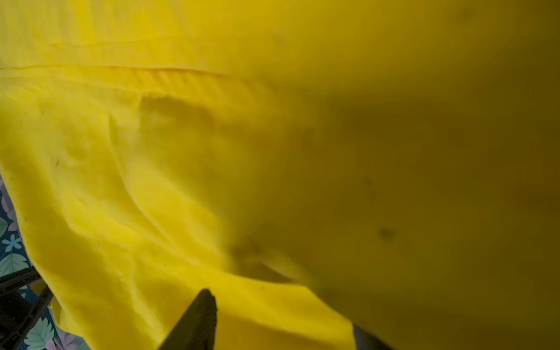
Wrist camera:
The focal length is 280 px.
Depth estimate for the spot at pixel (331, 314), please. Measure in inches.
around 4.2 inches

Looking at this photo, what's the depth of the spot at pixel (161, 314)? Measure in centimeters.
around 14.9 centimeters

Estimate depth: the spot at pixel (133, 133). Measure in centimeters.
around 10.8 centimeters

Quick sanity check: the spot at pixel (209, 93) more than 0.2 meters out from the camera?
no

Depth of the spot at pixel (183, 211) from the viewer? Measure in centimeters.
around 10.6 centimeters

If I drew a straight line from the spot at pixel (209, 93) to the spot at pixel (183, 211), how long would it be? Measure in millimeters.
around 44 millimeters

